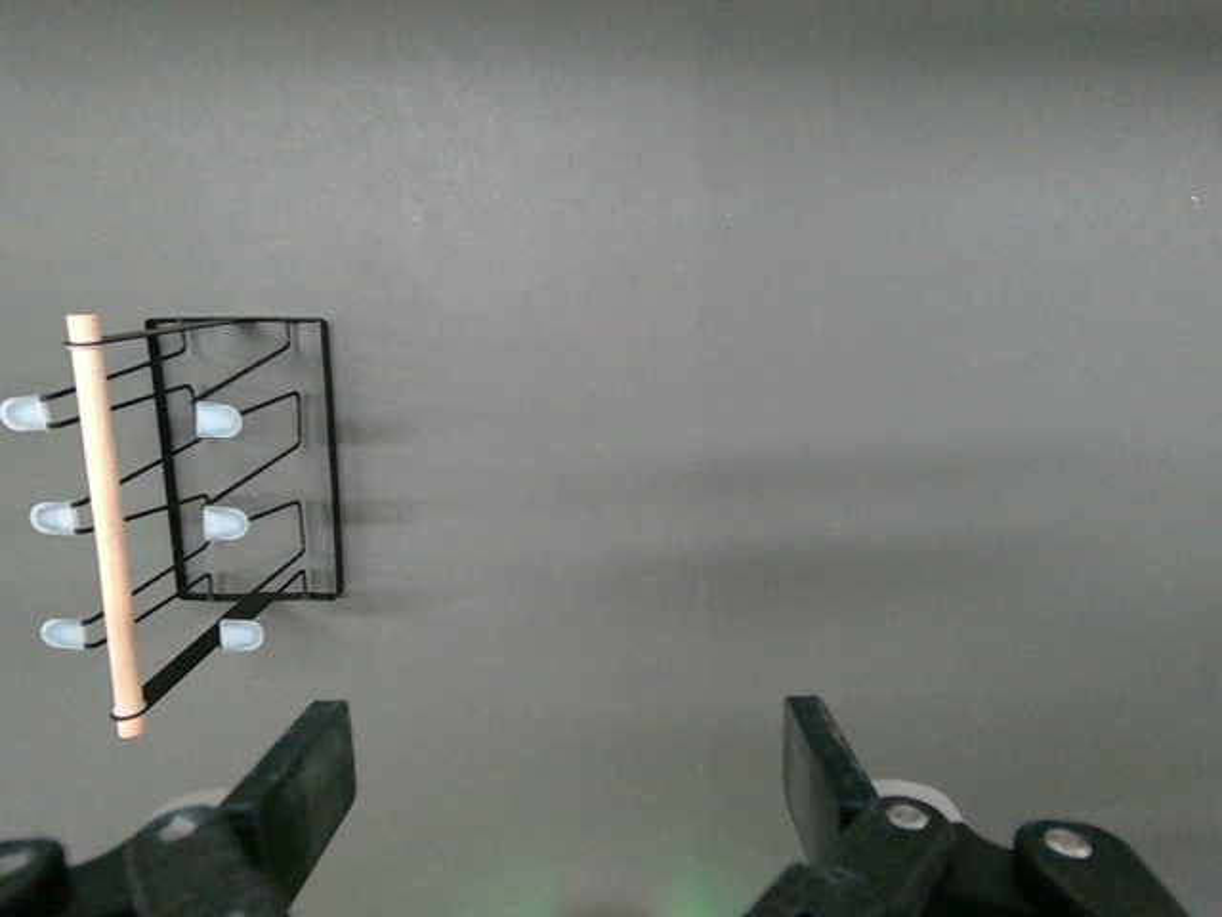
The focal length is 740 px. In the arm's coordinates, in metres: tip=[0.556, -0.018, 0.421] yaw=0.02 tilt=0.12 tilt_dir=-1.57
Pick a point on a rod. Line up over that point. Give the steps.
Rod: pixel (83, 325)
Spot straight below the gripper: (605, 436)
Offset right in the image ≈ -0.267 m
Offset up in the image ≈ 0.092 m
Image right, in the arm's axes = (cos(yaw), sin(yaw)) = (cos(0.02), sin(0.02)) = (1.000, 0.020)
Image up, in the arm's axes = (-sin(yaw), cos(yaw)) = (-0.020, 1.000)
Move = offset right · image right + offset up · image up = -0.267 · (1.000, 0.020) + 0.092 · (-0.020, 1.000) = (-0.269, 0.087) m
New position = tip + move = (0.556, -0.018) + (-0.269, 0.087) = (0.287, 0.069) m
Distance to move = √((-0.269)² + 0.087²) = 0.283 m
Lined up to begin with (within 0.02 m)? 0.283 ≥ 0.02, so no
